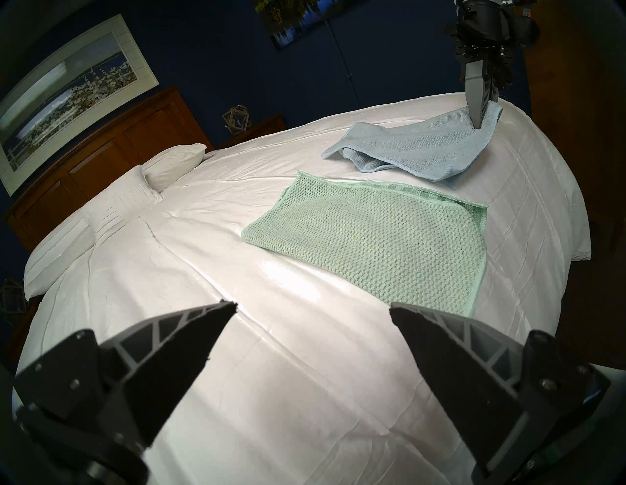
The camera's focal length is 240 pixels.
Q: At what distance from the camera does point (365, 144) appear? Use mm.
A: 372
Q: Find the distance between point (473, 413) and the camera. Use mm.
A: 56
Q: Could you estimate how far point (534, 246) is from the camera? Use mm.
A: 280
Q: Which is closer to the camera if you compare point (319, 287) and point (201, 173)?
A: point (319, 287)
